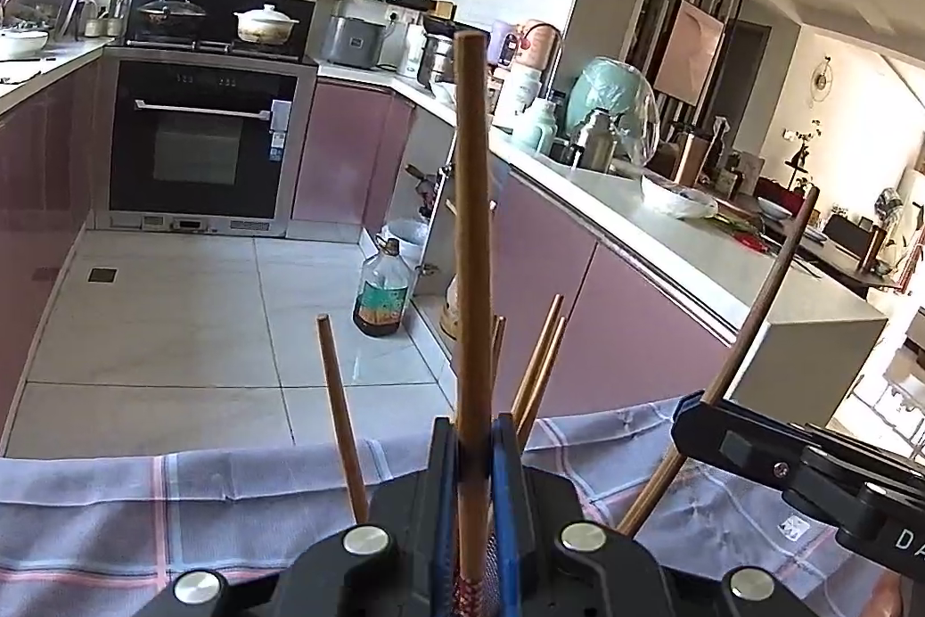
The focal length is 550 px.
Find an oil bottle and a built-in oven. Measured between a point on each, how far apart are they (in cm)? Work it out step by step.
Oil bottle: pixel (383, 300), depth: about 187.8 cm
Built-in oven: pixel (199, 152), depth: about 202.6 cm
Offset across the image: about 102.3 cm
Depth offset = 202.6 - 187.8 = 14.8 cm
Distance = sqrt(offset across the image^2 + depth offset^2) = sqrt(102.3^2 + 14.8^2) = 103.4 cm
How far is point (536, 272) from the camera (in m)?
1.290
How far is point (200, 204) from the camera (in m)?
2.143
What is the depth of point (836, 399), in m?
1.058
